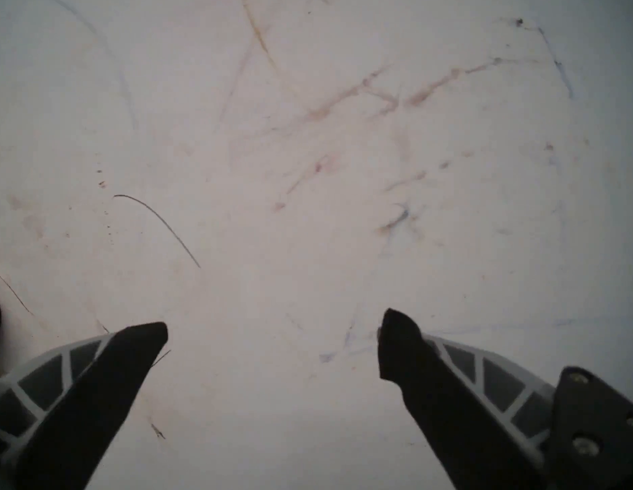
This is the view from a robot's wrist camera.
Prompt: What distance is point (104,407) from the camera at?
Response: 72 mm

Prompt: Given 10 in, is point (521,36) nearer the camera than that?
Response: yes

